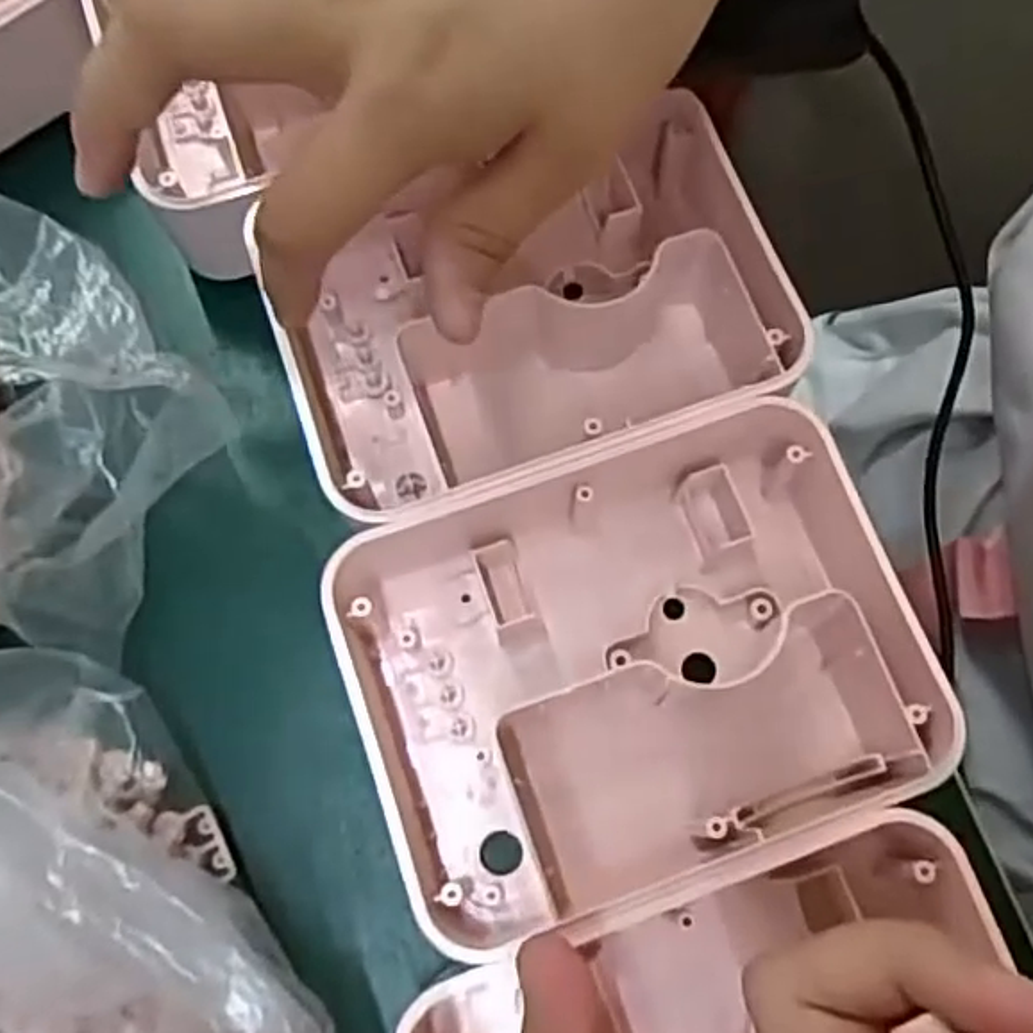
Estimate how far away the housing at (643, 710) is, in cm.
24.8
